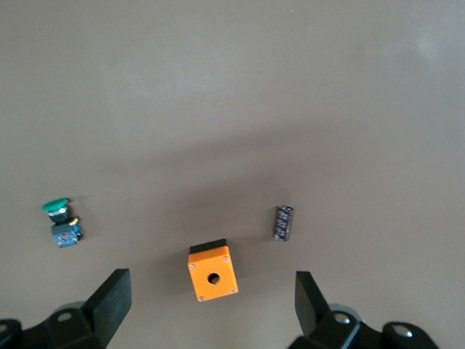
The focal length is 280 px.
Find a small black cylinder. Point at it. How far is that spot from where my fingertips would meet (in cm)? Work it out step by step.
Where the fingertips would meet: at (215, 278), depth ≈ 16.4 cm
Small black cylinder: at (284, 222), depth ≈ 52.3 cm
Ahead = object depth - fingertip depth = 52.3 - 16.4 = 35.9 cm
Right of the fingertips ≈ 10.4 cm
Down from the fingertips ≈ 2.7 cm
Total distance = √(ahead² + right² + down²) = √(35.9² + 10.4² + 2.7²) = 37.5 cm
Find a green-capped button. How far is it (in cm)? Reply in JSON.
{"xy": [60, 219], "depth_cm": 46.6}
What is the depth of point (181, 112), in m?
0.478
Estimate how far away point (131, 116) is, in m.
0.470
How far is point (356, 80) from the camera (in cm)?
50.2
